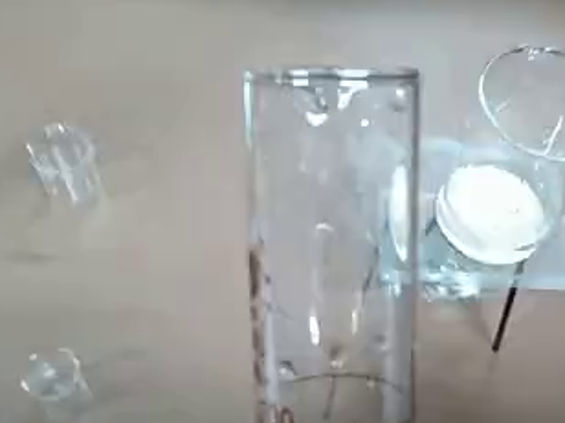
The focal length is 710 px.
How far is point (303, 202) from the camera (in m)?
0.12
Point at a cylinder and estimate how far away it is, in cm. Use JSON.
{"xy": [331, 130], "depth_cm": 11.3}
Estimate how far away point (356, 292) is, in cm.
11.9
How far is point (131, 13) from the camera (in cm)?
73.6
